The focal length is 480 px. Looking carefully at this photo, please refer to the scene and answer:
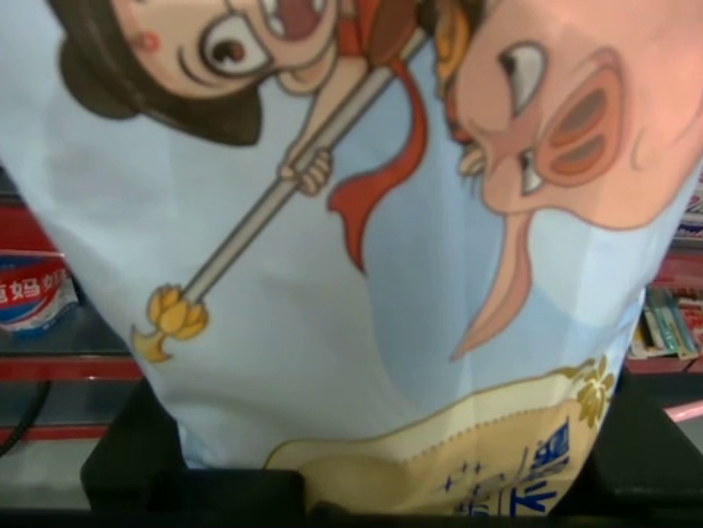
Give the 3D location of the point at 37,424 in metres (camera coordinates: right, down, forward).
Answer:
(-0.643, 0.328, 0.951)

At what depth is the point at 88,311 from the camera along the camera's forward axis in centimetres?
69.2

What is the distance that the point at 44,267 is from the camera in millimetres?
586

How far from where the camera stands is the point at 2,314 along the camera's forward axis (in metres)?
0.613

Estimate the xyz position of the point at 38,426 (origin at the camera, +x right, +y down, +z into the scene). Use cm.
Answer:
(-63.9, 33.1, 95.0)

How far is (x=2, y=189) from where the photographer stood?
0.327 meters

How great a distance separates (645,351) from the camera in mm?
937

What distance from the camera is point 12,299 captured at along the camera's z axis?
0.600 meters

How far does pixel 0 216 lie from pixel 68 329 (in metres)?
0.416

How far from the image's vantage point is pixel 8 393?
95.1 cm

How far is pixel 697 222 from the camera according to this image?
1.561 feet

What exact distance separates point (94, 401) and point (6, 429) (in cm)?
16.4

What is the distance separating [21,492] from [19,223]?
2.948 feet

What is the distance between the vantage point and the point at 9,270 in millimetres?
568

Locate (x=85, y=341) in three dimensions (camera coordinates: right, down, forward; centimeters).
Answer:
(-39.1, 11.3, 68.7)
